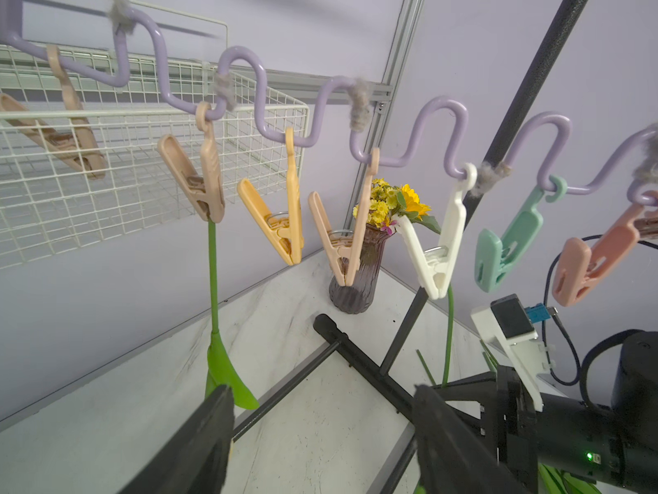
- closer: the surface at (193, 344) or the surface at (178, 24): The surface at (178, 24).
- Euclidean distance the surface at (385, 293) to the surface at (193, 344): 438 mm.
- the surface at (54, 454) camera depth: 335 mm.
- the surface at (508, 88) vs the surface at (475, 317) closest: The surface at (475, 317).
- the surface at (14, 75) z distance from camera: 216 mm.
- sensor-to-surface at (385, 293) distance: 697 mm.
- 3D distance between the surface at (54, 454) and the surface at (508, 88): 870 mm.
